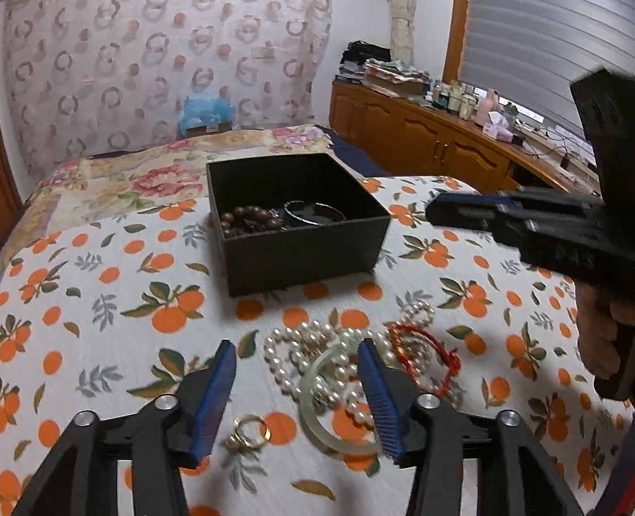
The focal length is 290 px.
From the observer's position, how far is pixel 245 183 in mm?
279

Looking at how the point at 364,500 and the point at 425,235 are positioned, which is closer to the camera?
the point at 364,500

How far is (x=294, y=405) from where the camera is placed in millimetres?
156

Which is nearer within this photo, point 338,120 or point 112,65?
point 112,65

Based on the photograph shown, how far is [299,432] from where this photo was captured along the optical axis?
0.471 feet

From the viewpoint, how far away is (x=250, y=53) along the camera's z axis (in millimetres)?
1598

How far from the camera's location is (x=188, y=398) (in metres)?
0.074

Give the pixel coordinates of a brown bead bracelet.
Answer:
(249,221)

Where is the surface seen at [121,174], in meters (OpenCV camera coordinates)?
(-0.787, -0.354, 0.954)

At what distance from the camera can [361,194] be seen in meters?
0.251

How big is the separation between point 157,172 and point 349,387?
43.69 inches

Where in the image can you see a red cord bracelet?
(430, 353)

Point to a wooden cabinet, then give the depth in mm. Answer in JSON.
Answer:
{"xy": [440, 146], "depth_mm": 1366}

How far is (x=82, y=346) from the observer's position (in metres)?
0.153

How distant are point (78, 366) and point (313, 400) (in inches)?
6.56

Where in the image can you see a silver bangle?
(315,212)

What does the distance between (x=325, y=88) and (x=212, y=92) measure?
875 mm

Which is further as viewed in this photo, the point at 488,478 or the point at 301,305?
the point at 301,305

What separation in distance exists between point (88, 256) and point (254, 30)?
201.4 cm

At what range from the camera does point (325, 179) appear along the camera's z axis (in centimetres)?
30.4

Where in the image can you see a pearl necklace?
[298, 353]

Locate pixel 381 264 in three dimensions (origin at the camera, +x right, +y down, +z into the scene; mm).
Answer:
(59, 6, 262)

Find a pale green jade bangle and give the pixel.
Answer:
(322,429)
